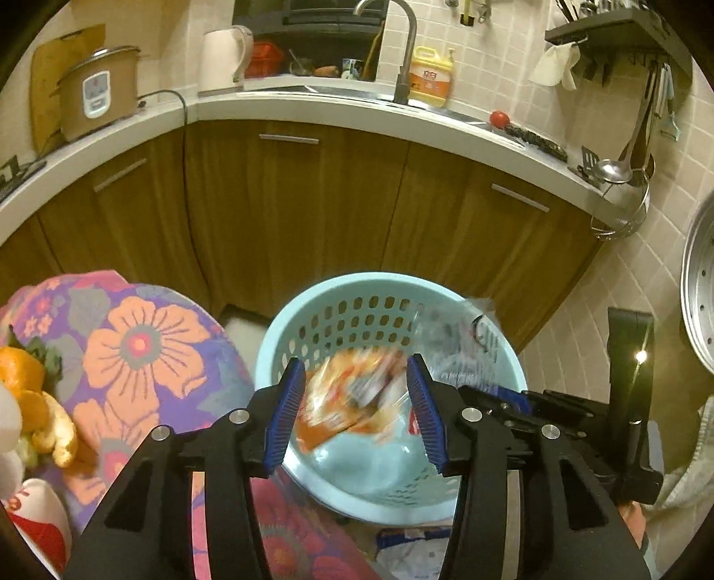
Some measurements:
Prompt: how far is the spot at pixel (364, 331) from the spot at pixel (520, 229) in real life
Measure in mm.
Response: 417

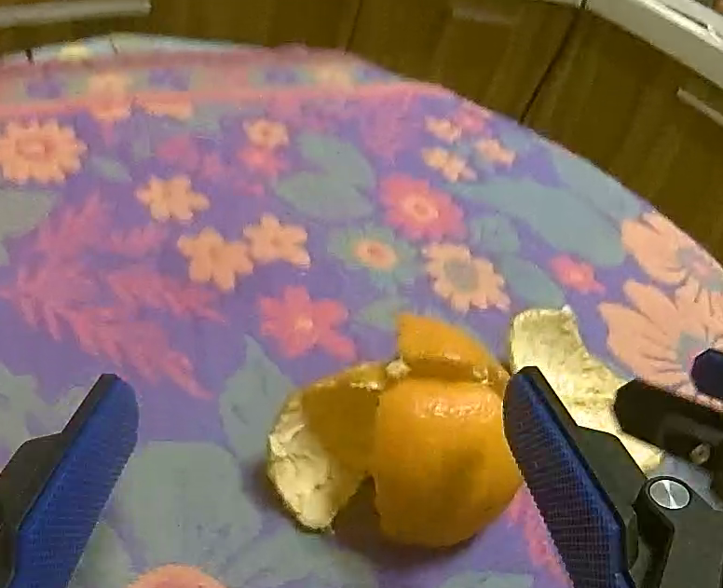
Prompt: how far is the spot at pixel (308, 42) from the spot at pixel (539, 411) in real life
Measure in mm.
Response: 481

